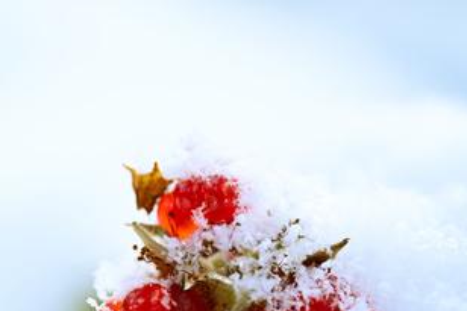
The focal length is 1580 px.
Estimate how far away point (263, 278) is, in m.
0.195
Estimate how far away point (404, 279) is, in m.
0.199
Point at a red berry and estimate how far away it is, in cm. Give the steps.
Location: (200, 201)
Opposite edges: (158, 217), (237, 190)
Size in pixels = √((237 - 158)² + (217 - 190)²) = 83 px
Real size ≈ 1.1 cm
Distance = focal length × real size / size in pixels = 1580 × 1.1 / 83 = 20.9 cm
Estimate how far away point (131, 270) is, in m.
0.204
